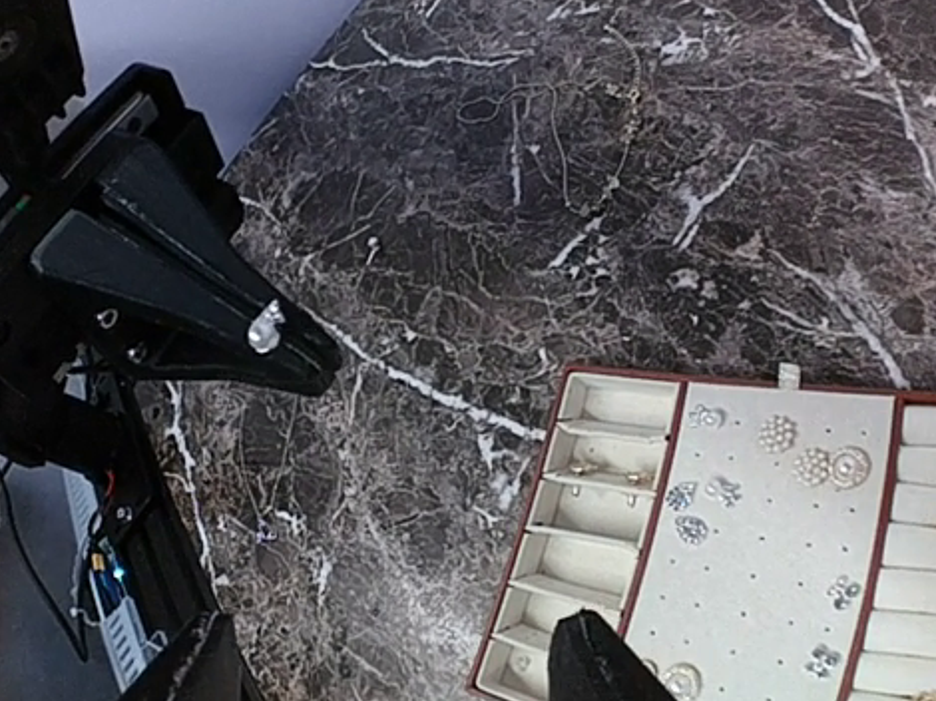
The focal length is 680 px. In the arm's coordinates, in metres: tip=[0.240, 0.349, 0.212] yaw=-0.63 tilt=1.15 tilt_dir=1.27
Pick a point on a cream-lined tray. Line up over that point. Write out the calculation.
Cream-lined tray: at (811, 556)
Going straight down, the gripper lands at: (686, 659)
Gap right in the picture ~ 0.053 m
Gap up in the picture ~ 0.027 m
Picture right, in the arm's axes = (cos(yaw), sin(yaw)) = (cos(-0.63), sin(-0.63)) = (0.808, -0.589)
Picture up, in the arm's axes = (-sin(yaw), cos(yaw)) = (0.589, 0.808)
Move = gap right * picture right + gap up * picture up = 0.053 * (0.808, -0.589) + 0.027 * (0.589, 0.808) = (0.059, -0.009) m
Goal = tip + move = (0.240, 0.349) + (0.059, -0.009) = (0.299, 0.340) m
Distance to move = sqrt(0.059**2 + (-0.009)**2) = 0.060 m
Lined up to begin with (within 0.02 m)? 0.060 >= 0.02, so no
